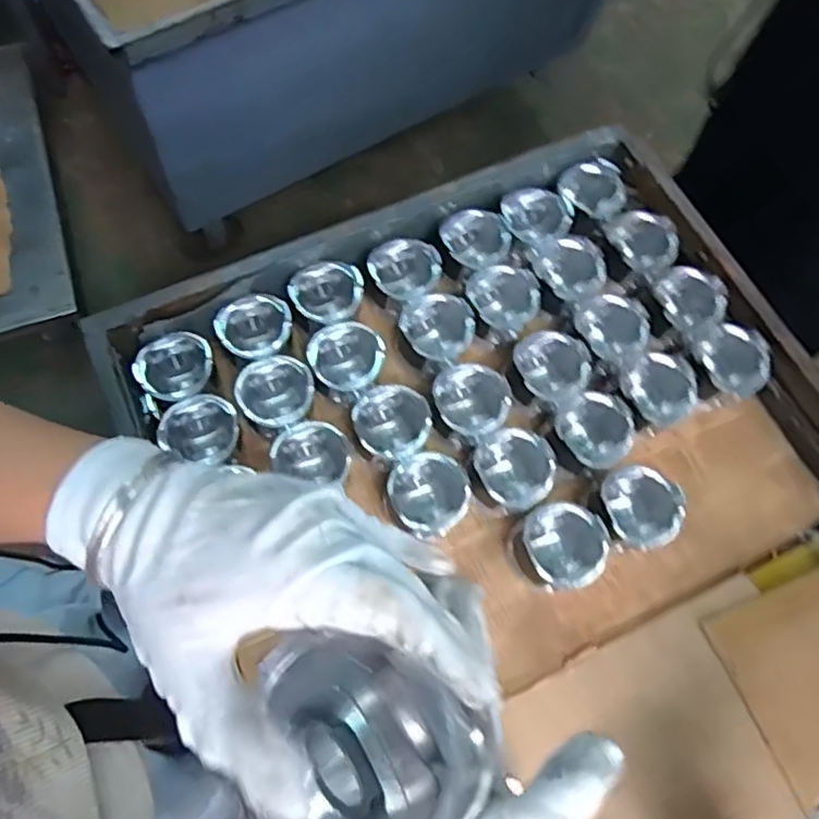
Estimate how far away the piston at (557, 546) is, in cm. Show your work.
Edges: (513, 545), (611, 545)
Actual size ≈ 10.5 cm
Apparent size = 611 − 513 = 98 px
Focal length ≈ 670 px
Depth = focal length × actual size ÷ apparent size = 670 × 10.5 ÷ 98 = 71.8 cm
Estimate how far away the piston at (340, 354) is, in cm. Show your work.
Edges: (306, 357), (386, 357)
Actual size ≈ 9.5 cm
Apparent size = 386 − 306 = 80 px
Depth = focal length × actual size ÷ apparent size = 670 × 9.5 ÷ 80 = 79.6 cm
